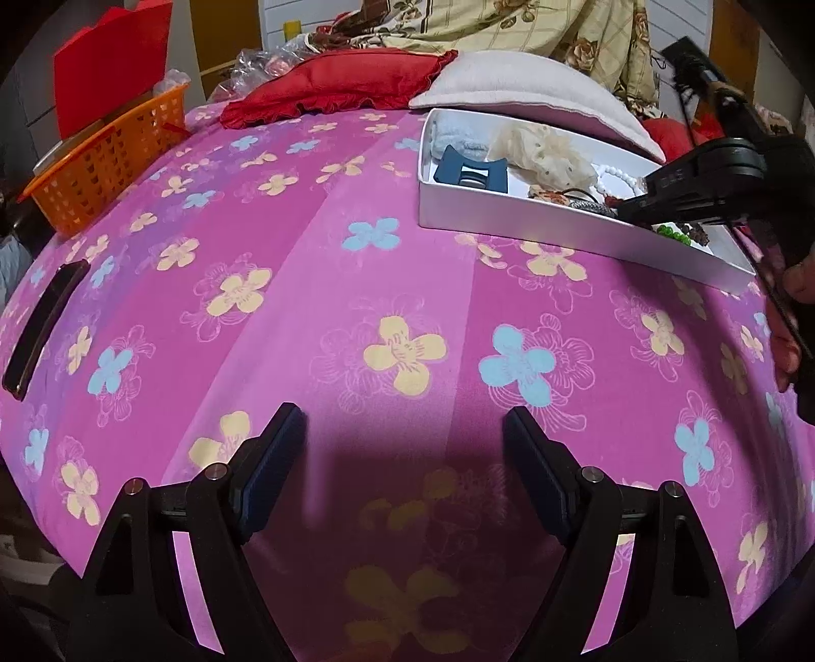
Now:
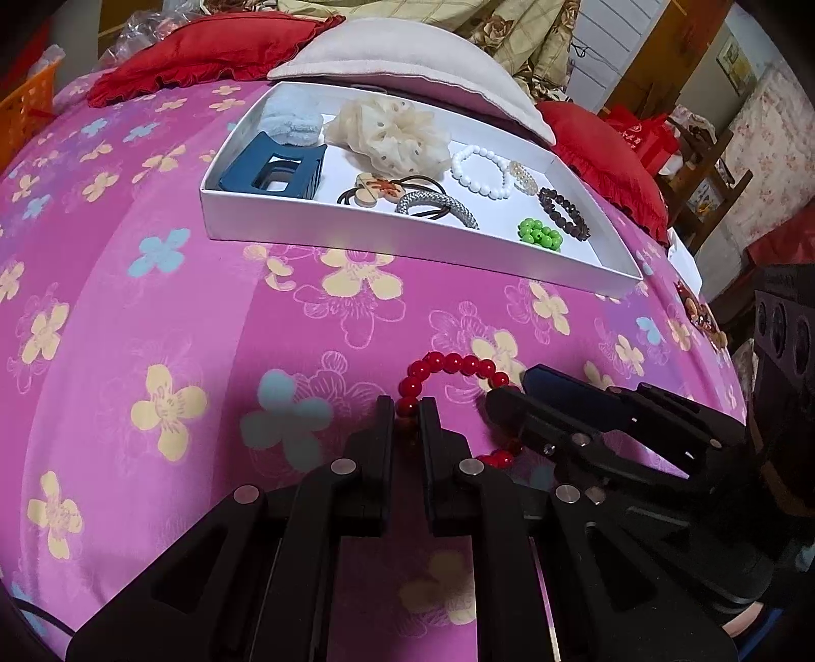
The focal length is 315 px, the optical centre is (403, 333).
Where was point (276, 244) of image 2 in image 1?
[481, 234]
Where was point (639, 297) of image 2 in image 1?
[753, 296]
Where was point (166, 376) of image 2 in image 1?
[402, 326]
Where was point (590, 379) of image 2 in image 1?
[727, 356]
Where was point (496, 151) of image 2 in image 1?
[623, 169]
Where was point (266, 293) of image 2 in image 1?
[484, 269]
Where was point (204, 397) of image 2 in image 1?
[444, 344]
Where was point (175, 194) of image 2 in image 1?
[371, 193]
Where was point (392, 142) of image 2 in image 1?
[550, 160]
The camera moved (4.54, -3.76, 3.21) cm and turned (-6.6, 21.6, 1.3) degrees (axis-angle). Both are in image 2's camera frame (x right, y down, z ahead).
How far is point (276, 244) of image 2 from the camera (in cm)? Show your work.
Match in image 1: (481, 234)
Lens distortion: too large to triangulate
Estimated depth ≈ 15.7 cm
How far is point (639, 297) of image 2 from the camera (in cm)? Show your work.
Match in image 1: (753, 296)
Lens distortion: too large to triangulate
Estimated depth ≈ 26.8 cm
